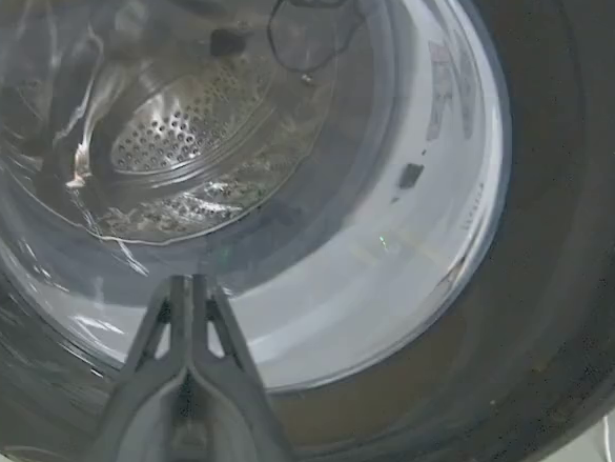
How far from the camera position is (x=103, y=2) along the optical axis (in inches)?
12.32

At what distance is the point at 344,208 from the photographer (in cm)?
44.4

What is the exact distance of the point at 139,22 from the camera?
33.2cm

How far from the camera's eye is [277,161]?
1.407ft

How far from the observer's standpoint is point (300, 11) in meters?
0.361

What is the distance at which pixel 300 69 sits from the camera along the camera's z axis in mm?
391

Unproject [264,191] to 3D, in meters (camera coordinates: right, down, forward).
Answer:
(-0.037, -0.033, 0.438)

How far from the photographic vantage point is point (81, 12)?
0.310m

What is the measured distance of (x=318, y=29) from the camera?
37.4 centimetres

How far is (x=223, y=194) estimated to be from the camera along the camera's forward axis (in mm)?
430
